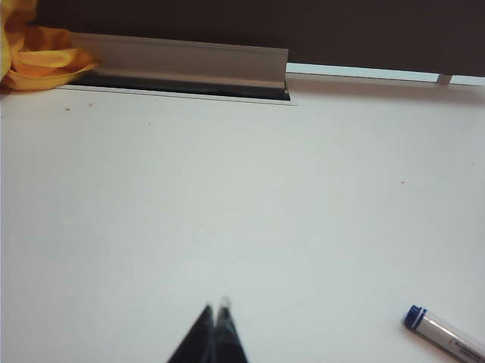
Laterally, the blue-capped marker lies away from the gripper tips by 12.2cm right.
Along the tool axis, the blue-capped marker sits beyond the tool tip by 9.2cm.
